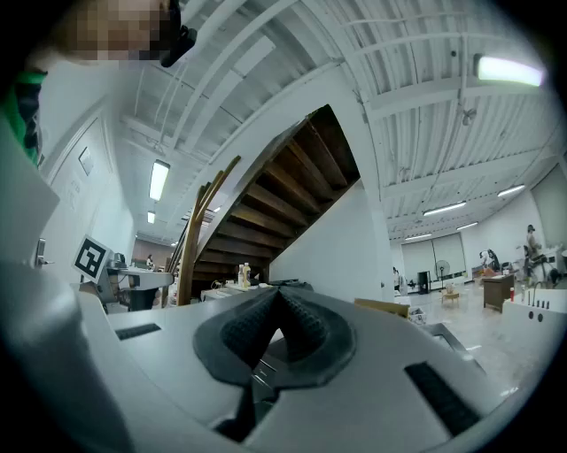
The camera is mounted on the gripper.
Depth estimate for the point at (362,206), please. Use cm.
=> 172.7
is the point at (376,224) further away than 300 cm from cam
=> no
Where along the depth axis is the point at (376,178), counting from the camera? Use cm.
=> 157.8
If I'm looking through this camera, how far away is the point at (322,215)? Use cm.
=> 203.5
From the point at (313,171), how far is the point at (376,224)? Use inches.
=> 48.4
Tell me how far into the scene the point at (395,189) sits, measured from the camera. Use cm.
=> 199.2
